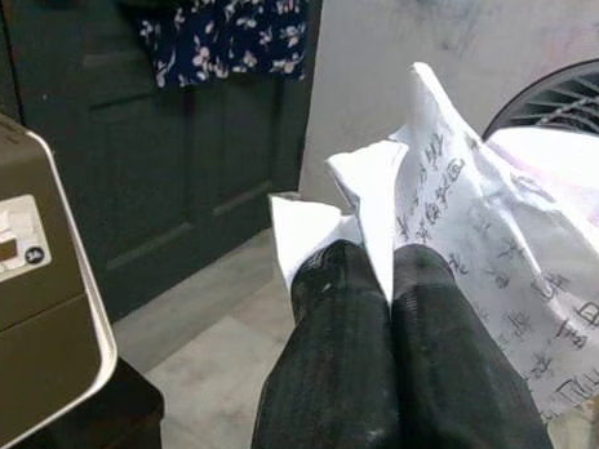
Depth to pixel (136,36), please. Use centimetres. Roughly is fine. ~94 centimetres
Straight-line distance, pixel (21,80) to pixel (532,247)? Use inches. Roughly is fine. ~35 inches
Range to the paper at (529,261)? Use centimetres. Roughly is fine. ~10 centimetres
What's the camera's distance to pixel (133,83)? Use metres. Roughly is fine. ~0.98 metres
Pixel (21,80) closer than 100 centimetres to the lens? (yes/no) yes
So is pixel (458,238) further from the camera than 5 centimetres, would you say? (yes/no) yes
